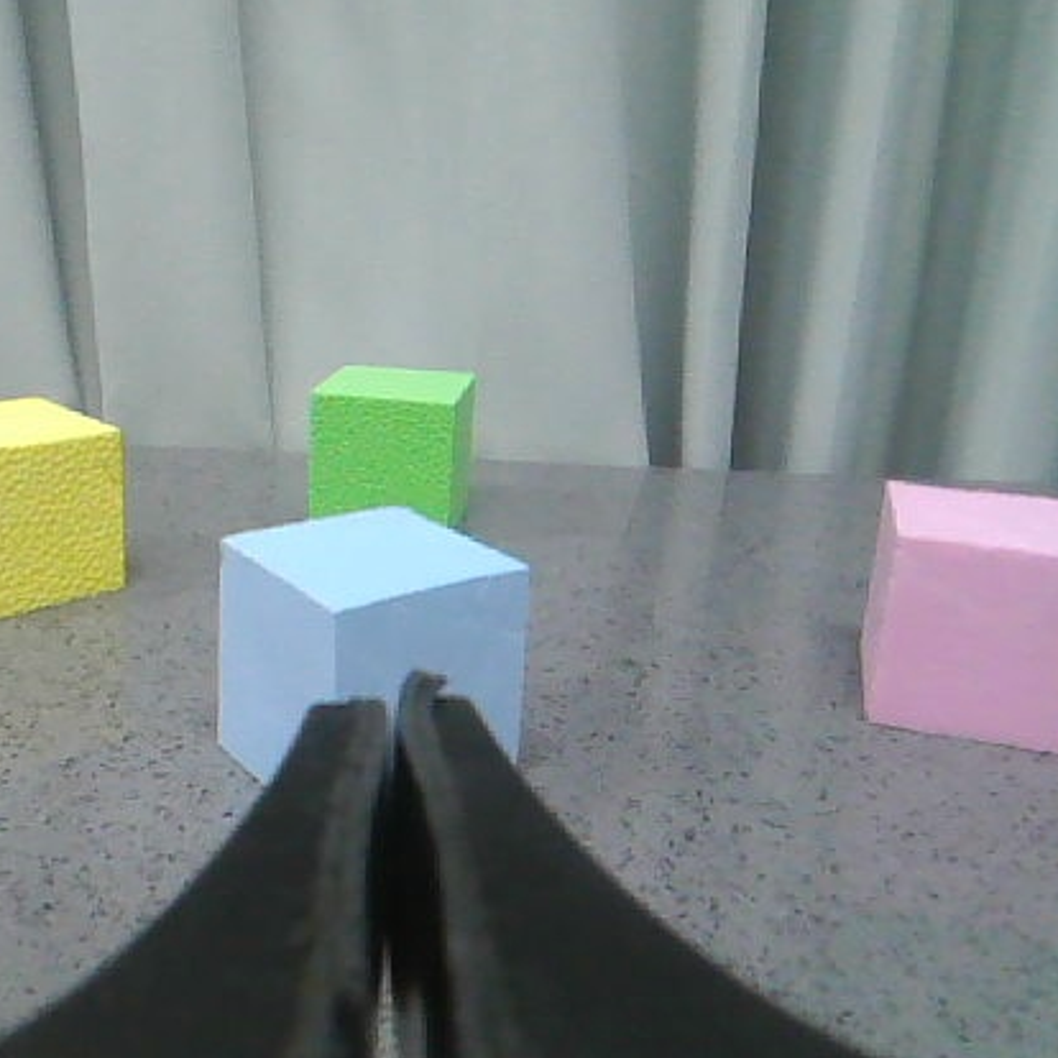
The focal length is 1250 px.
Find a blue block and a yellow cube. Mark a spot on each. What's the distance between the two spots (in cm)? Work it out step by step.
Blue block: pixel (343, 604), depth ≈ 29.0 cm
Yellow cube: pixel (8, 489), depth ≈ 41.8 cm
Difference in the image plane ≈ 11.9 cm
Depth difference = 41.8 - 29.0 = 12.8 cm
Total distance = sqrt(difference in the image plane^2 + depth difference^2) = sqrt(11.9^2 + 12.8^2) = 17.5 cm
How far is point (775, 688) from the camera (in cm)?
39.6
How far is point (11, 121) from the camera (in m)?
0.610
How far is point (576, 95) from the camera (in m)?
0.599
